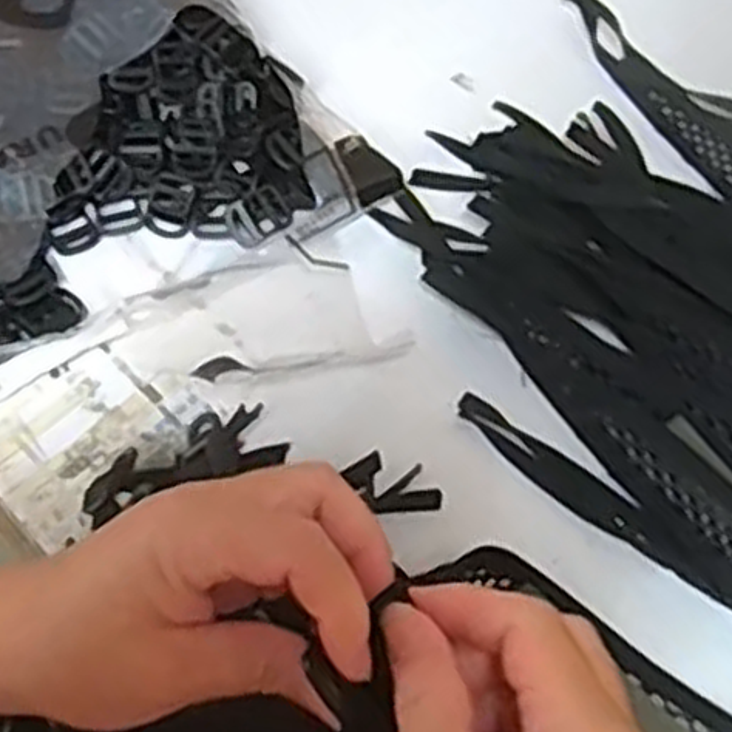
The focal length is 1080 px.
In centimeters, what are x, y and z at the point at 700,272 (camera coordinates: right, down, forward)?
(16.8, -4.9, 56.7)

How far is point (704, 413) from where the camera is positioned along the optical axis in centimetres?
56.4

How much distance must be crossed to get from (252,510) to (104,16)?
37.5cm

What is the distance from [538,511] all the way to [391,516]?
0.232 ft

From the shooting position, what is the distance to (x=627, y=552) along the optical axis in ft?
1.778

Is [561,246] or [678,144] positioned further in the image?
[678,144]

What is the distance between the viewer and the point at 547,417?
1.869 ft

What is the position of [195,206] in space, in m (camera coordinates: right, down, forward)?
(-0.097, -0.091, 0.602)

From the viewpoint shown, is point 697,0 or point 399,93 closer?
point 399,93

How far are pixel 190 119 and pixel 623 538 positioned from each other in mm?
323

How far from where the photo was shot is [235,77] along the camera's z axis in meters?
0.618

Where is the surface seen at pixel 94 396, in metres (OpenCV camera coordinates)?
(-0.140, 0.016, 0.552)

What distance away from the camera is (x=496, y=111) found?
0.646m

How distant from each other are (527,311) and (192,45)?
244mm

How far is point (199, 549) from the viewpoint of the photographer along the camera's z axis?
1.056 ft

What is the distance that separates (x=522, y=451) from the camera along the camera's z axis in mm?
559

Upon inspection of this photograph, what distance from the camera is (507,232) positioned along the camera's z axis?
0.599m

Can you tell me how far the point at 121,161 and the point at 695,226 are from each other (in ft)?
1.032

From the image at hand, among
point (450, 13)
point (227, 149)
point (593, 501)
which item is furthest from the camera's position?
point (450, 13)

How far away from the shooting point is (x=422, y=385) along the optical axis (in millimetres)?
570

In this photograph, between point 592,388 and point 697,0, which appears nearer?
point 592,388

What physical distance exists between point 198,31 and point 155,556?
38.1 centimetres

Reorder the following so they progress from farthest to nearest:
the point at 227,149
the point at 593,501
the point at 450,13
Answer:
the point at 450,13
the point at 227,149
the point at 593,501
